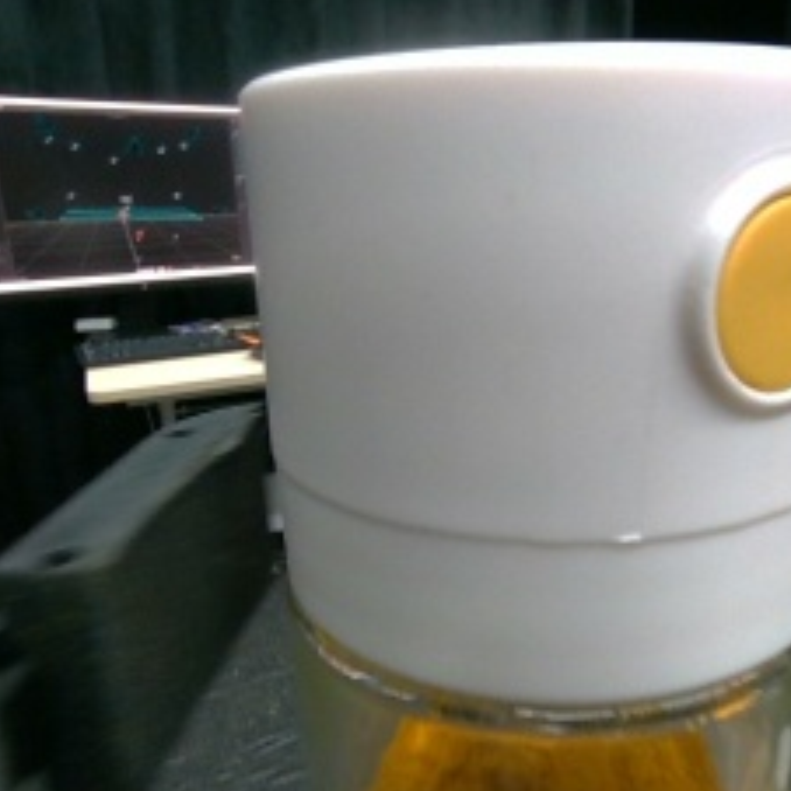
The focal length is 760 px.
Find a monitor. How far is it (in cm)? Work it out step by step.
Location: (92, 183)
Endpoints: (85, 99), (94, 288)
Size in the image = √((94 − 85)² + (288 − 99)²) = 189 px
Physical size ≈ 34.1 cm
Distance = focal length × physical size / size in the image = 760 × 34.1 / 189 = 137.1 cm
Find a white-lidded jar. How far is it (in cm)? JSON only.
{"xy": [565, 218], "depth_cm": 5.4}
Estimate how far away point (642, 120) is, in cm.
5.3
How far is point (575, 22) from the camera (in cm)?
195.3
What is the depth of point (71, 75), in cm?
156.4
